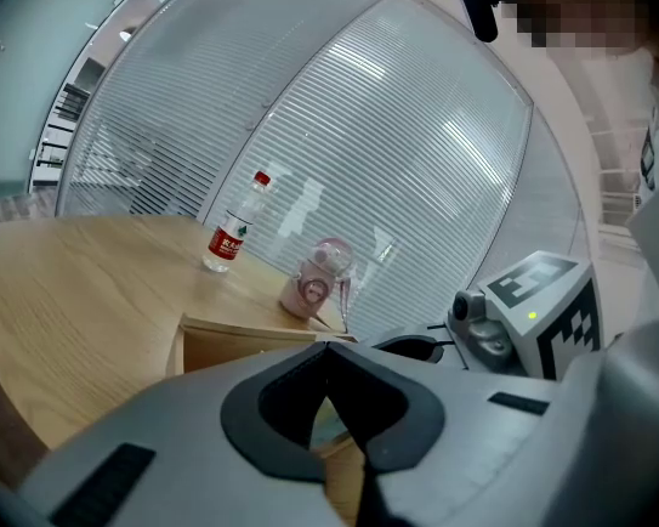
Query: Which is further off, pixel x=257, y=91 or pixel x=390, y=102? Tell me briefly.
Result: Pixel x=390, y=102, it's more distant.
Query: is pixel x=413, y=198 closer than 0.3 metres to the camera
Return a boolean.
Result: False
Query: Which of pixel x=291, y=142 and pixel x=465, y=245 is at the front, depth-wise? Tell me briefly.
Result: Pixel x=291, y=142 is closer to the camera.
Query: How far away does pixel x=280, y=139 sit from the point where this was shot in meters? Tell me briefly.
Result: 0.509 metres, roughly.
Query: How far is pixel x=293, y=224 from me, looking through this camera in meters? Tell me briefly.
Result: Looks like 0.588 metres.
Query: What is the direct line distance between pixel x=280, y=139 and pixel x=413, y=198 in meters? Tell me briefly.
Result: Somewhere around 0.503 metres.
